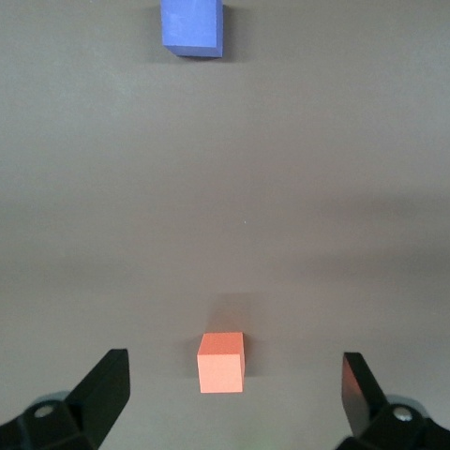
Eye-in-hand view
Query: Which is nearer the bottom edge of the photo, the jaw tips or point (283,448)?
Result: Point (283,448) is nearer the bottom of the photo than the jaw tips.
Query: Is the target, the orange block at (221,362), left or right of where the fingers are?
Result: That's left.
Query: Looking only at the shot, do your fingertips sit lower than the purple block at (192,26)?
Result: Yep.
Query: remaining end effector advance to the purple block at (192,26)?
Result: The purple block at (192,26): 25.9 cm.
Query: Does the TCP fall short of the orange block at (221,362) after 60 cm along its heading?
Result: Nope
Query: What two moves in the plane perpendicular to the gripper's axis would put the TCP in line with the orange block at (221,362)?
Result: Move the gripper 4.5 cm left and 17.2 cm down.
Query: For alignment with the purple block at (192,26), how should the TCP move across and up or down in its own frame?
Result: In the gripper frame, pointing the fingers straight at the purple block at (192,26) calls for a shift of 6.3 cm left and 24.9 cm up.
